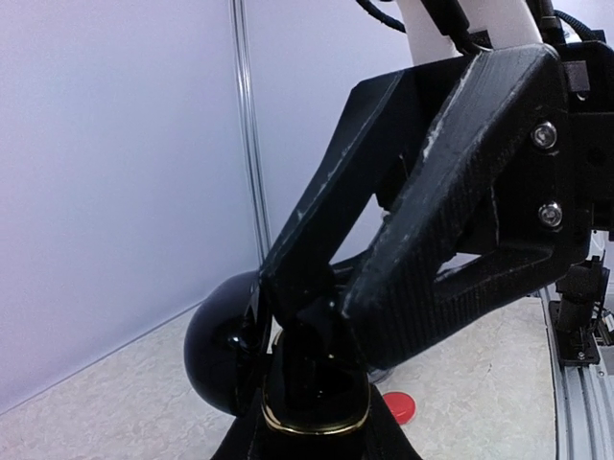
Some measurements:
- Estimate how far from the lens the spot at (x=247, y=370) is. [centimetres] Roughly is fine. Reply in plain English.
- 6 centimeters from the camera.
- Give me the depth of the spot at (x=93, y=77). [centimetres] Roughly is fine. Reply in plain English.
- I'd say 52 centimeters.
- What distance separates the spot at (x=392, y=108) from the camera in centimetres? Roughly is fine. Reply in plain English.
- Maybe 9 centimeters.
